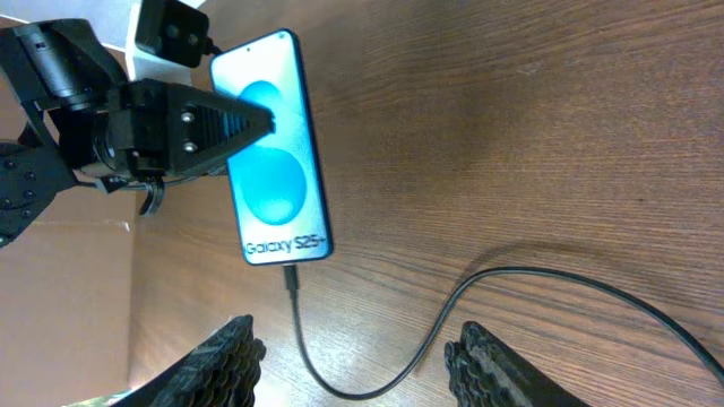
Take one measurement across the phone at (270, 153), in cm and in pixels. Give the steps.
Real size: about 15.5 cm
Opposite edges: (251, 41), (289, 261)
Apparent size = sqrt((289 - 251)^2 + (261 - 41)^2) = 223 px
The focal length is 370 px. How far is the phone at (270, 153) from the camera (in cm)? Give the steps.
Distance from the camera = focal length * real size / apparent size = 370 * 15.5 / 223 = 25.7 cm
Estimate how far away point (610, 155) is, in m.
0.210
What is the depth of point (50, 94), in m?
0.280
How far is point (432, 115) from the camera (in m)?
0.298
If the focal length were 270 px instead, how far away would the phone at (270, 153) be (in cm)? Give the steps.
Distance from the camera = focal length * real size / apparent size = 270 * 15.5 / 223 = 18.8 cm
